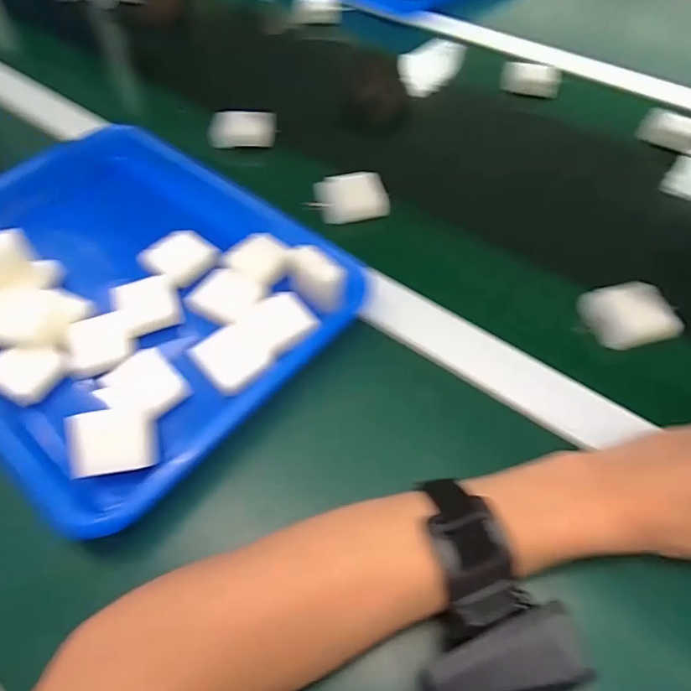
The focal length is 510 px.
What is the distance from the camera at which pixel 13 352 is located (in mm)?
348

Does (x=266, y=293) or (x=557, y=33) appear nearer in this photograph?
(x=266, y=293)

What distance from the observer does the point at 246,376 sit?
1.110 feet

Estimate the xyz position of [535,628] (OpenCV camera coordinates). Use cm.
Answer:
(8.2, 12.3, 22.2)

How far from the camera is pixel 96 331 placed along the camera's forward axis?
0.352 m

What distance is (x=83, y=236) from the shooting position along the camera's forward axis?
49.9 centimetres

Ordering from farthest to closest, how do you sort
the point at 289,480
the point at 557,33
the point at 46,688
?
the point at 557,33
the point at 289,480
the point at 46,688

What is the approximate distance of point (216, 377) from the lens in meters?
0.336

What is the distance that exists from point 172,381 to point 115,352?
0.055 meters

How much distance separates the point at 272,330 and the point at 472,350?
139 mm

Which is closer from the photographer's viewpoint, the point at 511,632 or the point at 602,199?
the point at 511,632

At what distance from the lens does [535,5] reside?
2.623ft

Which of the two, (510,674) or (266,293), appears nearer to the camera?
(510,674)

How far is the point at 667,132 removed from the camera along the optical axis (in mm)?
501

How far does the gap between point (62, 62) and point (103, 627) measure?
5.988 feet

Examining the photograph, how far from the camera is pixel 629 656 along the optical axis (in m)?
0.485

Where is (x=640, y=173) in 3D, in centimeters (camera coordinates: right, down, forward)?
(29.9, -17.5, 52.1)

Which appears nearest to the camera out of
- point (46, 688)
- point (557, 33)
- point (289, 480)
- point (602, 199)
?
point (46, 688)

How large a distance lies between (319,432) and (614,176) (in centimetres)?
42.6

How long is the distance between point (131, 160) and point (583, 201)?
46.7cm

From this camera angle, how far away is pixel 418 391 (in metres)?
0.350

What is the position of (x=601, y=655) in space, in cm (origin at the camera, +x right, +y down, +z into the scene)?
(24.9, 30.1, 49.8)

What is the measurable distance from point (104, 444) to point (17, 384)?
8.5 centimetres
